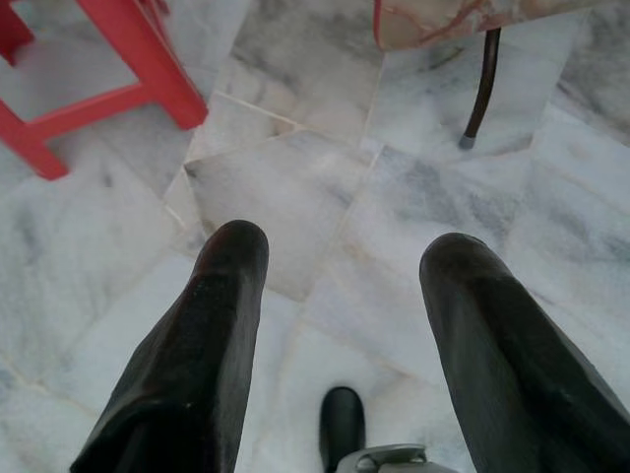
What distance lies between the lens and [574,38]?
2.639 ft

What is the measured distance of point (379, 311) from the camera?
66.1cm

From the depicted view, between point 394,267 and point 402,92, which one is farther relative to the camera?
point 402,92

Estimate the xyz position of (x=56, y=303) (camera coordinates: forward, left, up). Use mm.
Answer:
(685, 447, -117)

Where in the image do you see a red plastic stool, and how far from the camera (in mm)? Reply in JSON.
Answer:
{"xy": [156, 71], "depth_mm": 624}

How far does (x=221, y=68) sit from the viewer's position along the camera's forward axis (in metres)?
0.809

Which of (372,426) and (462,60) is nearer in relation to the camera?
(372,426)

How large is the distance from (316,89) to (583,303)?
0.608 m

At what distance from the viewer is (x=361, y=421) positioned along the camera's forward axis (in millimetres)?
601

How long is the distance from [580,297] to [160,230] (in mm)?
725

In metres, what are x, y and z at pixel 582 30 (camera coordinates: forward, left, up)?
(0.810, -0.541, 0.417)

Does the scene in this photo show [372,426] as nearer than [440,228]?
Yes

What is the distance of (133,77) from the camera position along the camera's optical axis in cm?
80.9

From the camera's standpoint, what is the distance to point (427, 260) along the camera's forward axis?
104mm

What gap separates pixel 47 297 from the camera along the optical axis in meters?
0.690

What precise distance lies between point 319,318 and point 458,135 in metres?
0.425

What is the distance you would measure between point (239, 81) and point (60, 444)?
27.60 inches

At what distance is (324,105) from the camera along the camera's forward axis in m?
0.774
